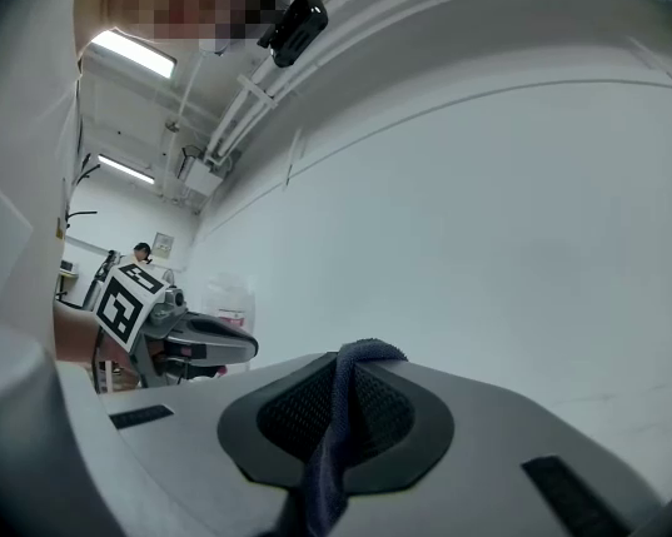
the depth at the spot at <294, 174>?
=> 124.8 centimetres
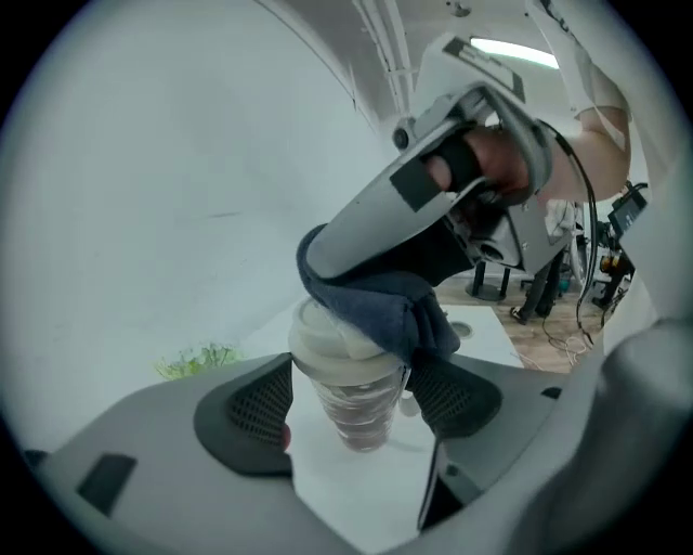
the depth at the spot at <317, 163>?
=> 70.3 centimetres
